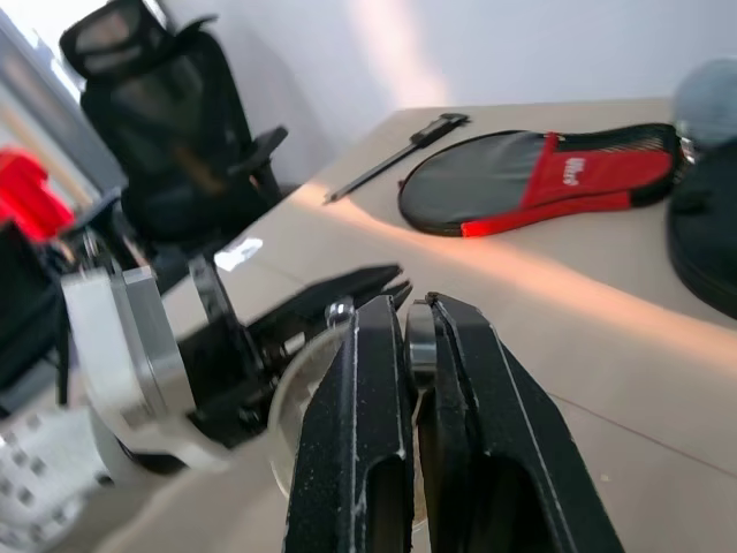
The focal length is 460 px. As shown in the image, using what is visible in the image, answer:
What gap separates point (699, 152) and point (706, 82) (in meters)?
0.058

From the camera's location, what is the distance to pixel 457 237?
45.6 centimetres

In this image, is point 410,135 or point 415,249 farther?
point 410,135

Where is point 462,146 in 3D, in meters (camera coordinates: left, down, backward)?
(-0.124, -0.161, -0.567)

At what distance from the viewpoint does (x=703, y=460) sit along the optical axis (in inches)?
9.08

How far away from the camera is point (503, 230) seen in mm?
431

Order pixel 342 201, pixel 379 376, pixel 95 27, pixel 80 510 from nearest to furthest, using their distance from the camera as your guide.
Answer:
pixel 379 376 < pixel 80 510 < pixel 342 201 < pixel 95 27

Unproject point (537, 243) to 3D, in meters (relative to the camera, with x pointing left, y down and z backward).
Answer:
(-0.154, -0.029, -0.402)

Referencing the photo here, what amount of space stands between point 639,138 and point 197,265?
410 millimetres

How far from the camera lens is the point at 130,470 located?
20.4cm

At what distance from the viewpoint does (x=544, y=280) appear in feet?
1.204

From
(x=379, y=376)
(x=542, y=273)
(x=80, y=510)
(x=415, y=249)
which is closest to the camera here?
(x=379, y=376)

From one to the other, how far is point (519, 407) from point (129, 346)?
0.127 meters

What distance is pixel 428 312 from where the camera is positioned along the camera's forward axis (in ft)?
0.250

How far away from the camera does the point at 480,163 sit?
515mm

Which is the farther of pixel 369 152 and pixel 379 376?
pixel 369 152

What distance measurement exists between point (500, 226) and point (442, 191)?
9.7 cm

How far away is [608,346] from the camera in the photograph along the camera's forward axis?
30.0cm

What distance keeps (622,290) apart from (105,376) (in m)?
0.328

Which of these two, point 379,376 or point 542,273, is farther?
point 542,273

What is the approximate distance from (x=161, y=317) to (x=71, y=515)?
119 millimetres

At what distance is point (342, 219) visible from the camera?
596mm

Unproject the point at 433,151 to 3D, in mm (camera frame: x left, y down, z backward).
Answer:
(-98, -173, -631)
